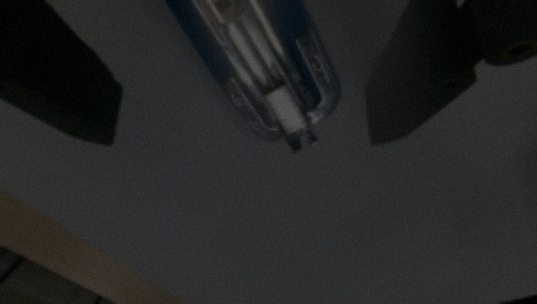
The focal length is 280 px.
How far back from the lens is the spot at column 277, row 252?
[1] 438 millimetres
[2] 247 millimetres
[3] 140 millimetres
2
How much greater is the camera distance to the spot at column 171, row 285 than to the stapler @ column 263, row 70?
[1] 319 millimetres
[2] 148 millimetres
2
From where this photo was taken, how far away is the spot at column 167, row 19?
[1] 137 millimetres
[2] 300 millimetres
1
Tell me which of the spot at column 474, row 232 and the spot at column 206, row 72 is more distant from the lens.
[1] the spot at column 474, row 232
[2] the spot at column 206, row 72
1
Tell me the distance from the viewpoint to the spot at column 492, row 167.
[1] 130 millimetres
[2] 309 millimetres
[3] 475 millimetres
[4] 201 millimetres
4
